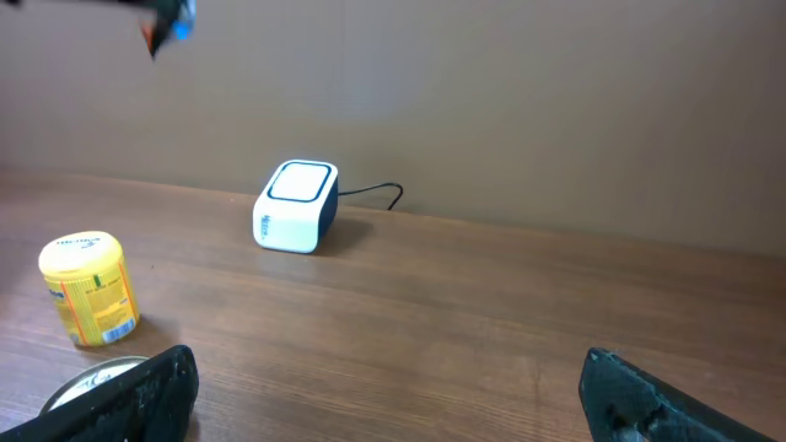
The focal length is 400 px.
[request] how far away is the silver tin can located at (80, 381) from the camera in this shot
(in cm) A rough figure will do.
[reply] Around 28cm.
[request] how far away is the small yellow can located at (80, 259) from the camera in this shot
(in cm) A rough figure will do.
[reply] Around 33cm.
[request] how far away is the white barcode scanner from the camera in this shot
(in cm) A rough figure will do.
[reply] Around 51cm.
[request] left shift needed to align gripper with the small yellow can located at (80, 259)? Write 1 for yes and 0 for no.
[reply] 1
[request] Work out how much the end effector should move sideways and vertically to point at the silver tin can located at (80, 381). (in cm) A rough figure will do.
[reply] 22cm to the left; 15cm down.
[request] In which lateral direction, left or right, does the white barcode scanner sit relative to the gripper?
[reply] Left.
